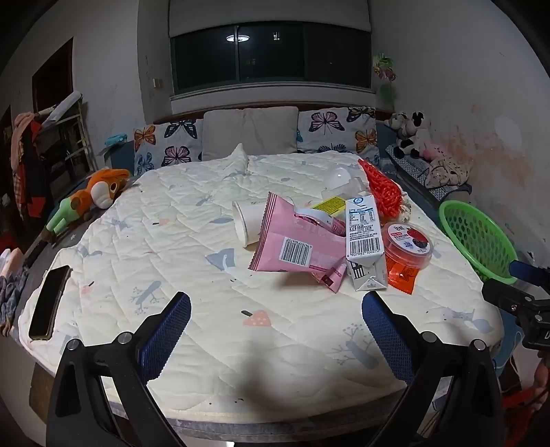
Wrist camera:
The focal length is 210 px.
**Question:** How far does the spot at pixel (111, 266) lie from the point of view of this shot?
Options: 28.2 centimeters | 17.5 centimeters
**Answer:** 28.2 centimeters

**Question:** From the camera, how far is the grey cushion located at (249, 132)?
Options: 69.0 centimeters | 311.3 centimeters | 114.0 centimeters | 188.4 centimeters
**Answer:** 114.0 centimeters

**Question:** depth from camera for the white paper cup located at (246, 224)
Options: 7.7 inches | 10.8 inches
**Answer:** 10.8 inches

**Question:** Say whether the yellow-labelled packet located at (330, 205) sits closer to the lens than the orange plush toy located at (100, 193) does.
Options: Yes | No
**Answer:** Yes

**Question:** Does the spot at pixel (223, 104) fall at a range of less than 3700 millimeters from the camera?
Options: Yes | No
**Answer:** Yes

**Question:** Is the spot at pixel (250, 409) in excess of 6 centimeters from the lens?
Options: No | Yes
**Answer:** Yes

